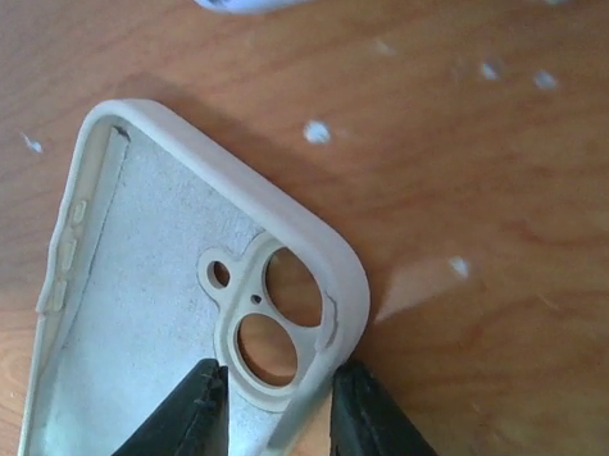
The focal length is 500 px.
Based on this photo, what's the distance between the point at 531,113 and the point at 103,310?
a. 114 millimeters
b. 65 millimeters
a
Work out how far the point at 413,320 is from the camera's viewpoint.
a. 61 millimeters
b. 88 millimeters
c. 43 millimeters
b
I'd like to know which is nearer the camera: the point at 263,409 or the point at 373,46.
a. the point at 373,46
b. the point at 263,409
a
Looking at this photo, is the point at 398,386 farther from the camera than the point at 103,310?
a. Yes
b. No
b
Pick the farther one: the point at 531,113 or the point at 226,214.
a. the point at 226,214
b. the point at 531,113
a
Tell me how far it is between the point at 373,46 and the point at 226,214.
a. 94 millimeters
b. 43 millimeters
b
